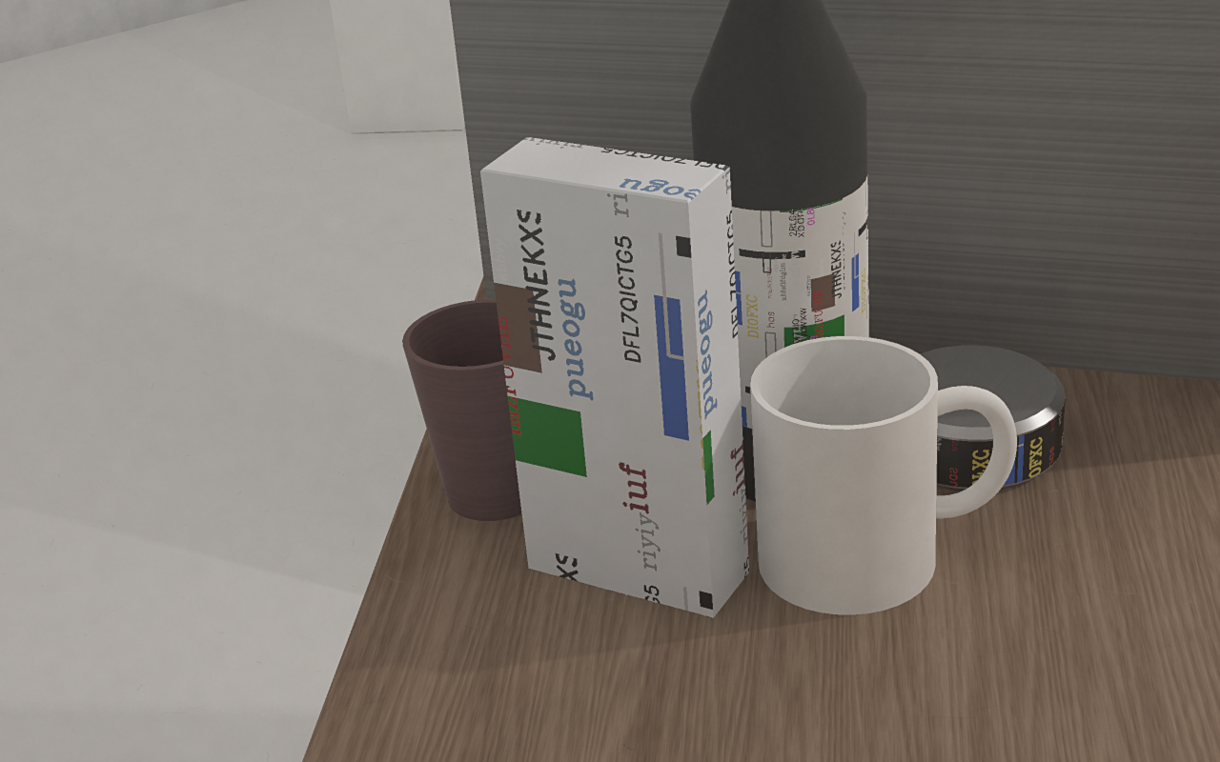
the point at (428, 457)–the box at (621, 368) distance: 20.2 centimetres
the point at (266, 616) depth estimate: 205.6 centimetres
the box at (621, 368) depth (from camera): 74.0 centimetres
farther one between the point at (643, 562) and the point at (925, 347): the point at (925, 347)
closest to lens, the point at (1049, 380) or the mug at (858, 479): the mug at (858, 479)
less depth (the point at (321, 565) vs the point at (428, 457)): the point at (428, 457)
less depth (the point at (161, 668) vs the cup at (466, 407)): the cup at (466, 407)
